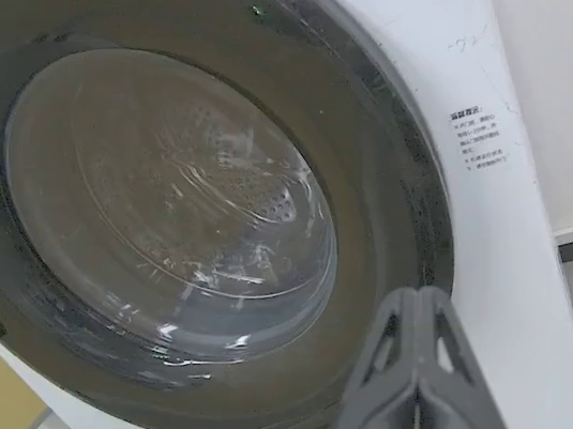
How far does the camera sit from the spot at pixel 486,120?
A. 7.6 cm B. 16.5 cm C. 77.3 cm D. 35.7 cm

D. 35.7 cm

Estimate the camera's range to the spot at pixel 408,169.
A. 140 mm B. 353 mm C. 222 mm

B. 353 mm

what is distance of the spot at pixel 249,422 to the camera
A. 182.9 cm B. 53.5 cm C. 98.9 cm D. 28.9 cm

B. 53.5 cm

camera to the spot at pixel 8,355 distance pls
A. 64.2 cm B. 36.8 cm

A. 64.2 cm

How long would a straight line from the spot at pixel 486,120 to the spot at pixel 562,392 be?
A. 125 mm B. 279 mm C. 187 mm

B. 279 mm

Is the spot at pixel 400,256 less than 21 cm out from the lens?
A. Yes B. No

B. No

